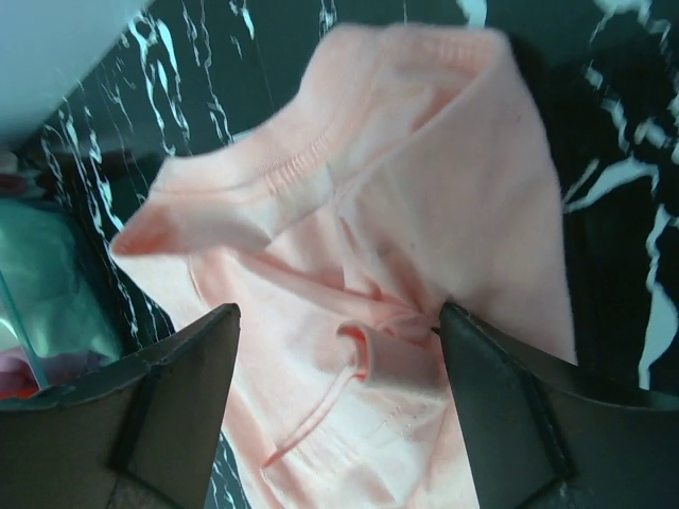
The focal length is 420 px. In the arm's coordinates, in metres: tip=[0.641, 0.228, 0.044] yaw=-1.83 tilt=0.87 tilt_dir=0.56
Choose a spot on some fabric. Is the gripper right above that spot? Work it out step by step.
Fabric: at (395, 195)
Spot straight below the gripper: (353, 305)
Error right in the picture ~ 0.018 m
Error up in the picture ~ 0.043 m
Picture right, in the arm's axes = (cos(yaw), sin(yaw)) = (cos(-1.83), sin(-1.83)) = (-0.256, -0.967)
Picture up, in the arm's axes = (-sin(yaw), cos(yaw)) = (0.967, -0.256)
Move = error right * picture right + error up * picture up = 0.018 * (-0.256, -0.967) + 0.043 * (0.967, -0.256) = (0.037, -0.028) m
New position = tip + move = (0.641, 0.228) + (0.037, -0.028) = (0.678, 0.200) m
Length of the move = sqrt(0.037**2 + (-0.028)**2) = 0.046 m
Lined up (within 0.02 m)? 0.046 >= 0.02, so no
